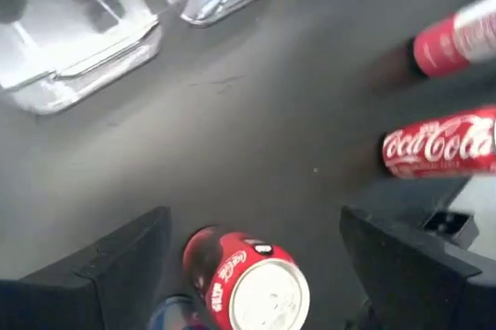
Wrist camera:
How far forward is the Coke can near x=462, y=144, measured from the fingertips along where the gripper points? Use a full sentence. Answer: The fingertips would draw level with the Coke can near x=462, y=144 after a forward move of 0.173 m.
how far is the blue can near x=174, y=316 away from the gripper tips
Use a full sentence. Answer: Measured at the fingertips, my distance to the blue can near x=174, y=316 is 0.211 m.
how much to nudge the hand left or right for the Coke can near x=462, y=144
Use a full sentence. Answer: Centering the tool tip on the Coke can near x=462, y=144 calls for a sideways translation of 0.211 m to the right.
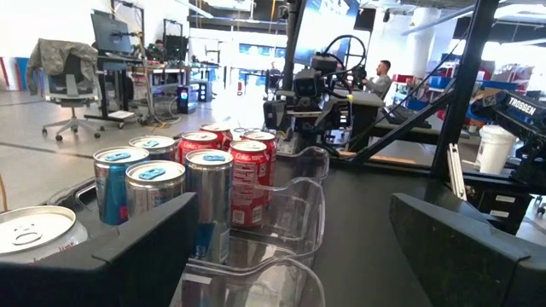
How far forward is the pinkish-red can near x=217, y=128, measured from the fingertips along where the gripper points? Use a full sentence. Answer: The fingertips would draw level with the pinkish-red can near x=217, y=128 after a forward move of 0.377 m.
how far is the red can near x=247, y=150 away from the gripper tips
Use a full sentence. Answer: Measured at the fingertips, my distance to the red can near x=247, y=150 is 0.293 m.
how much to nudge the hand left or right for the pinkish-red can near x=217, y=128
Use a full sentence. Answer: Centering the tool tip on the pinkish-red can near x=217, y=128 calls for a sideways translation of 0.114 m to the left.
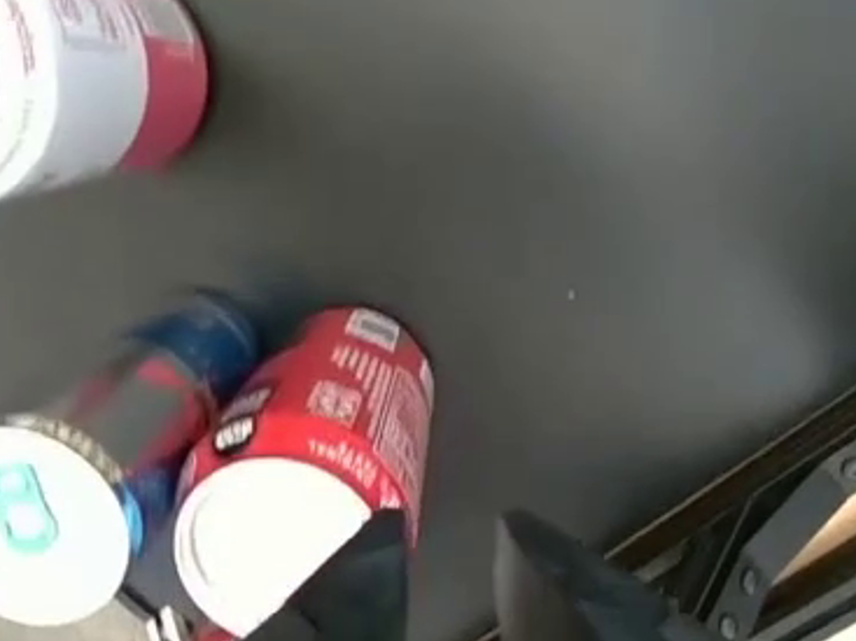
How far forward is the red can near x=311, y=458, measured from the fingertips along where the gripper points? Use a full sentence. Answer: The fingertips would draw level with the red can near x=311, y=458 after a forward move of 0.074 m.
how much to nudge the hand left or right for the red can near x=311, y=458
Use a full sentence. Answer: Centering the tool tip on the red can near x=311, y=458 calls for a sideways translation of 0.028 m to the left.
